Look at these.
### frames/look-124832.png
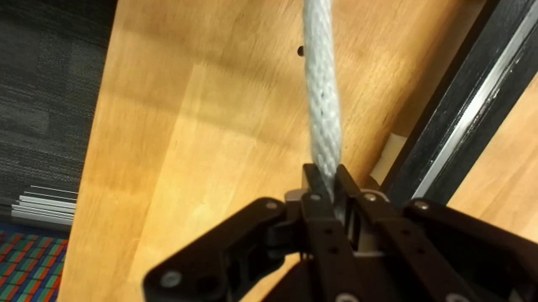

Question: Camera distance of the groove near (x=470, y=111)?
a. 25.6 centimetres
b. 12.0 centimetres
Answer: a

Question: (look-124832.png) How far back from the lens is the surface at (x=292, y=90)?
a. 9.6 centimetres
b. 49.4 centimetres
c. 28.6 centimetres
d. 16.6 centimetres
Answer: c

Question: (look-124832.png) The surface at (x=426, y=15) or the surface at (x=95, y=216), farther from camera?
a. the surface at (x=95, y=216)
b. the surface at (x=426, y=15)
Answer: a

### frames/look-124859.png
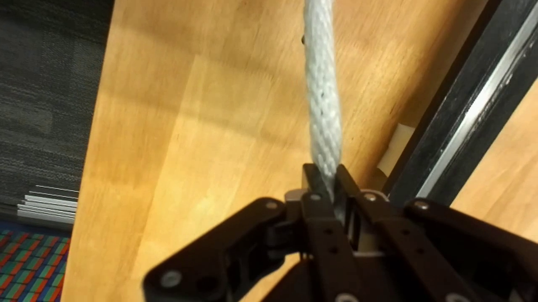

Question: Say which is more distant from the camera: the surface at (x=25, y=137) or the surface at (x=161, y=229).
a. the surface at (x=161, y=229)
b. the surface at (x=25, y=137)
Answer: b

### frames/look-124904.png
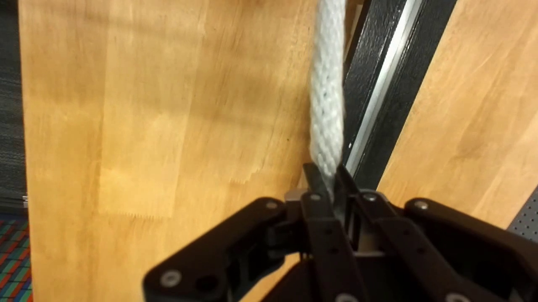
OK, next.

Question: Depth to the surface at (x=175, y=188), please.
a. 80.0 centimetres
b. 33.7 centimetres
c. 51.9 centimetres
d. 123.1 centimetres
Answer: b

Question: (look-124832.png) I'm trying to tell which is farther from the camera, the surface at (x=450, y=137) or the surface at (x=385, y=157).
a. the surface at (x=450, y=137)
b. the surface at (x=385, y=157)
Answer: b

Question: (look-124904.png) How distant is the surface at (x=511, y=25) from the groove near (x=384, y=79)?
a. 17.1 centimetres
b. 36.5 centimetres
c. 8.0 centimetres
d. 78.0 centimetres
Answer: a

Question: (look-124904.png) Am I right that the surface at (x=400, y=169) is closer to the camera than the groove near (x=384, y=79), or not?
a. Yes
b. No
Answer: b

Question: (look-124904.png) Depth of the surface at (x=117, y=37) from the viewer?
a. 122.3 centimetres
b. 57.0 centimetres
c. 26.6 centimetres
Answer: c

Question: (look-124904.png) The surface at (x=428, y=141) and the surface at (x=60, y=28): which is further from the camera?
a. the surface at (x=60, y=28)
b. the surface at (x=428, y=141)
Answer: b

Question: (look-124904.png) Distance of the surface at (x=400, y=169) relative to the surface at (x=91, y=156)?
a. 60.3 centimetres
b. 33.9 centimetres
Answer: b

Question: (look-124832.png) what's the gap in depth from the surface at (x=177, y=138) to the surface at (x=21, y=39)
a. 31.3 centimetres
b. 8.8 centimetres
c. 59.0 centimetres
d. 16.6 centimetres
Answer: c

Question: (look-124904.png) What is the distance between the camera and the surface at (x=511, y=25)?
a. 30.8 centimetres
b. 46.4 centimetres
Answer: a

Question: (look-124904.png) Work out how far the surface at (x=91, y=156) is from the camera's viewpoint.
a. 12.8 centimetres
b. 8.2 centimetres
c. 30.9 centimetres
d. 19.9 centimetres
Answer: c

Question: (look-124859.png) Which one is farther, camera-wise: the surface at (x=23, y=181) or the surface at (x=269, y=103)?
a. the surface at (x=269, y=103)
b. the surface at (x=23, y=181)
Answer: b

